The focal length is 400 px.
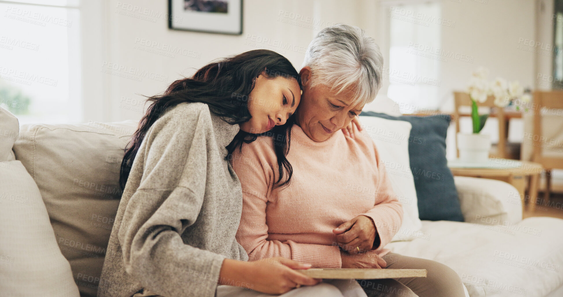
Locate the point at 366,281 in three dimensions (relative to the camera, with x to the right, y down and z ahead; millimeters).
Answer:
(245, 383, 1164)

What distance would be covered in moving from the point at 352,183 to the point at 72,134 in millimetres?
803

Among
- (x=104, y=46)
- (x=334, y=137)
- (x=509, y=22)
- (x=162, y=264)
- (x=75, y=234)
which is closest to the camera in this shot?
(x=162, y=264)

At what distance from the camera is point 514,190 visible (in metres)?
1.82

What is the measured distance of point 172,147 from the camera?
82 centimetres

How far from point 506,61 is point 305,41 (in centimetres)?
302

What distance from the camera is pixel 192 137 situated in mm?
853

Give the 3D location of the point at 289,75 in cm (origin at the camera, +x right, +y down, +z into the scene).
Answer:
(2, -19, 107)

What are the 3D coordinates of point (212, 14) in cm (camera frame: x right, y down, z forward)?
(-53, -102, 307)

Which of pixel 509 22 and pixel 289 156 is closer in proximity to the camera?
pixel 289 156

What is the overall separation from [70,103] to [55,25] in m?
0.46

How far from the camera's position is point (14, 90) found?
7.41 ft

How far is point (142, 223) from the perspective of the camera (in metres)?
0.78

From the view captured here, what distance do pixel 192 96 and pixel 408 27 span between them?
17.1ft

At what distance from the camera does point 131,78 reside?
2.71 m

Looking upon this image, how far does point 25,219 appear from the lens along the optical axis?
0.87 m

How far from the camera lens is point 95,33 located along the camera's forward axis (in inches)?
100

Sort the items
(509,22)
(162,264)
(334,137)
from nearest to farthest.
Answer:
(162,264)
(334,137)
(509,22)

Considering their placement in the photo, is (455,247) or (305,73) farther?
(455,247)

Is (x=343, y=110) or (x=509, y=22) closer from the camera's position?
(x=343, y=110)

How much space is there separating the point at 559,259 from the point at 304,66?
1192 mm

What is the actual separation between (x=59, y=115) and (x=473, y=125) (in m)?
2.49

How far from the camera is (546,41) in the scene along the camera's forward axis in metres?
5.16
